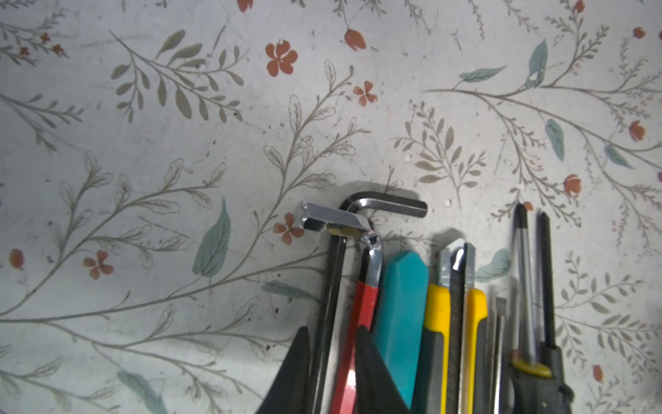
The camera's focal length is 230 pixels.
farther from viewpoint point column 157, row 85 vs point column 595, row 221	Point column 595, row 221
distant one of point column 350, row 235, point column 560, row 300	Point column 560, row 300
measured depth of point column 256, row 187	11.4 cm
point-to-point distance point column 350, row 235–point column 56, row 350	14.1 cm
measured depth of point column 179, row 152	11.0 cm
point column 157, row 85 to point column 256, row 187 straight line	6.4 cm
distance point column 595, row 221 to point column 560, row 300	4.8 cm
point column 56, row 350 camera distance	10.4 cm
